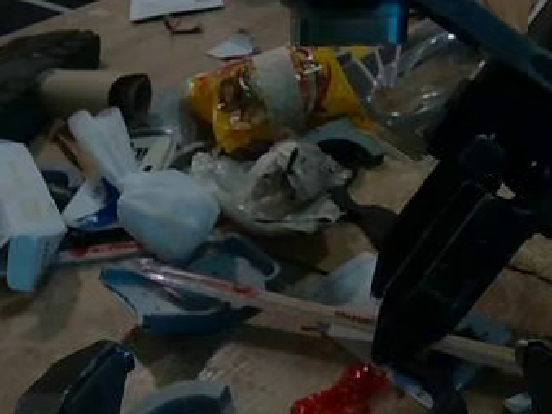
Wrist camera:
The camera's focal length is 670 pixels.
Input: The point at (215, 184) or the point at (23, 127): which one is farther away from the camera?
Output: the point at (23, 127)
Input: Checking: how far is the point at (4, 307) from my camera right now in inches?
Output: 13.8 in
Input: Depth order question: does the point at (41, 96) come after the point at (508, 202) going away from the camera? (Y/N)
Output: Y
